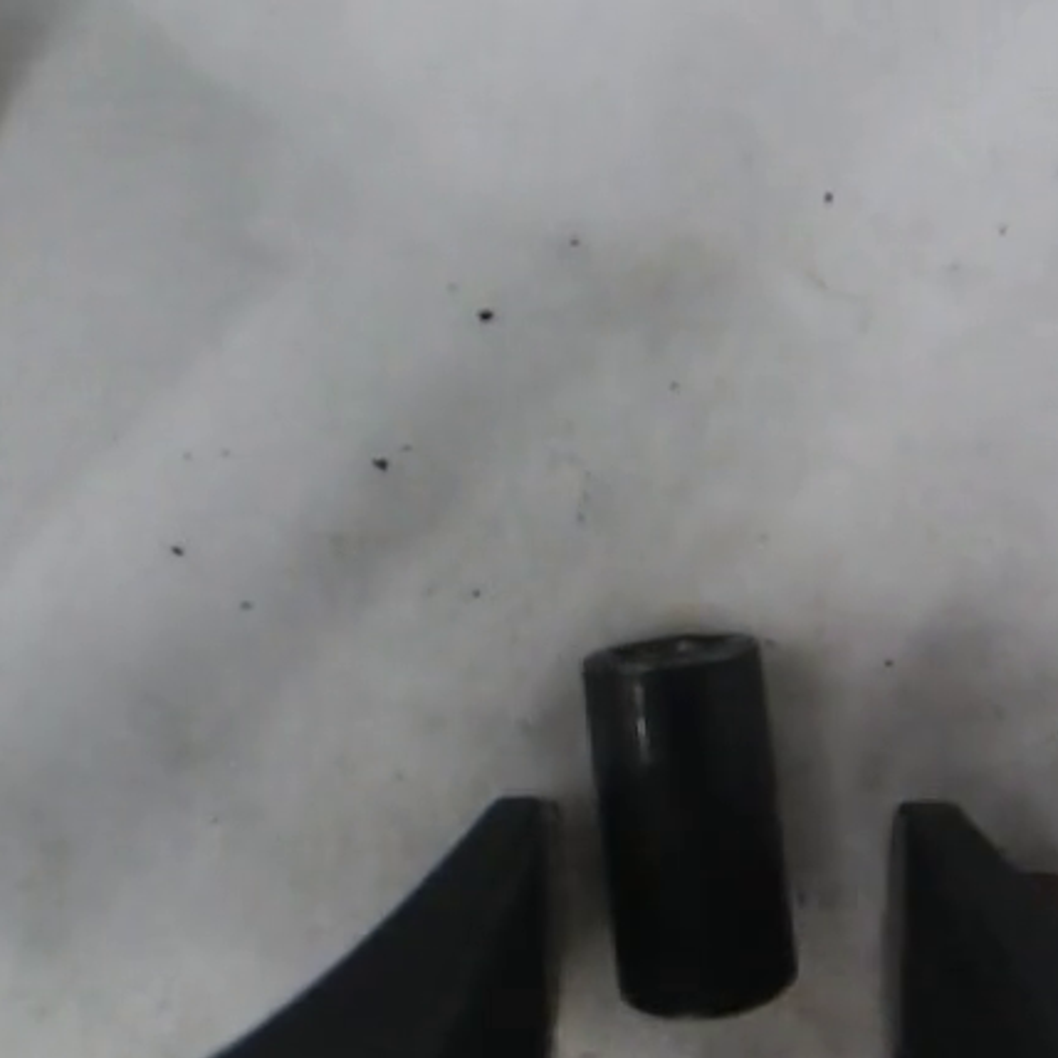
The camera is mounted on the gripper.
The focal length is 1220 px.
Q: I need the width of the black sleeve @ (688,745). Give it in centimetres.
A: 1.8 centimetres
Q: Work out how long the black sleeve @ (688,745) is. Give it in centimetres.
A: Around 3.8 centimetres, longest side.
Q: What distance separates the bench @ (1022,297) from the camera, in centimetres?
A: 13.7 centimetres from the camera.
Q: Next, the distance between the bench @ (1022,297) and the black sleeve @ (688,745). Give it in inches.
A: approx 2.5 inches
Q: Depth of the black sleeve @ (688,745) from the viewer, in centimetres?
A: 12.0 centimetres or so.
